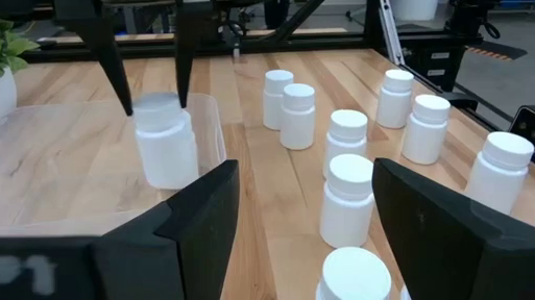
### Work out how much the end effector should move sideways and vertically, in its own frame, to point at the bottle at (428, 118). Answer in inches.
It's 5.8 inches to the right and 2.7 inches down in the gripper's frame.

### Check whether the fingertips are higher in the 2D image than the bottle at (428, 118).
No.

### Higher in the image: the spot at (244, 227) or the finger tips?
The finger tips are higher in the image.

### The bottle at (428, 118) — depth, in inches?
Close to 14.0 inches.

